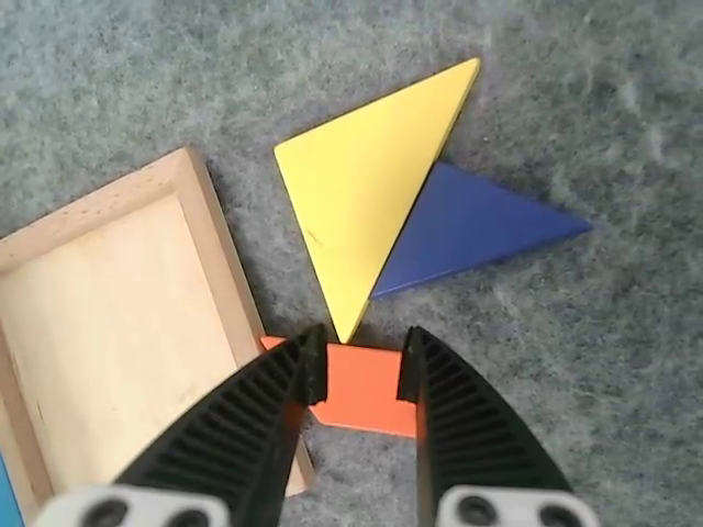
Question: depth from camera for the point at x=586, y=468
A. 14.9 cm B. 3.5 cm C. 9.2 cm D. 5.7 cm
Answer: A. 14.9 cm

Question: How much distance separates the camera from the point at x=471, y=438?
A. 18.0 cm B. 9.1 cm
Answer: B. 9.1 cm

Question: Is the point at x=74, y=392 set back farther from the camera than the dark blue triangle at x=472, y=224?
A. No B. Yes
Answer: B. Yes

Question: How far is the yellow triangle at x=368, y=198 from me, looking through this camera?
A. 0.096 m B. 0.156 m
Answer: B. 0.156 m

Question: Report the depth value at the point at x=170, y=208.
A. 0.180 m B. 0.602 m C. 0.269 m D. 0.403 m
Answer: A. 0.180 m

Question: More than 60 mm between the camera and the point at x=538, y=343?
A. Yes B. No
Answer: A. Yes

